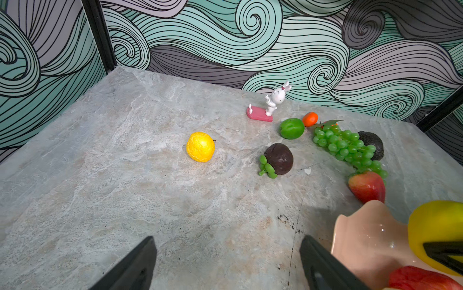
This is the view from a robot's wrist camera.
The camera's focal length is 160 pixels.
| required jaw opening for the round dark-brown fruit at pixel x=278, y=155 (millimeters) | 57 |
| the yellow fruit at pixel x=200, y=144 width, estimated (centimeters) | 5 |
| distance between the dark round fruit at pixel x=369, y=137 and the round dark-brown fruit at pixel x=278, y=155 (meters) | 0.29 |
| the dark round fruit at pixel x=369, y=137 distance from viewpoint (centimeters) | 42 |
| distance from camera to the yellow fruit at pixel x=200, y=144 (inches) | 12 |
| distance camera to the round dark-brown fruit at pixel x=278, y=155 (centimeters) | 31 |
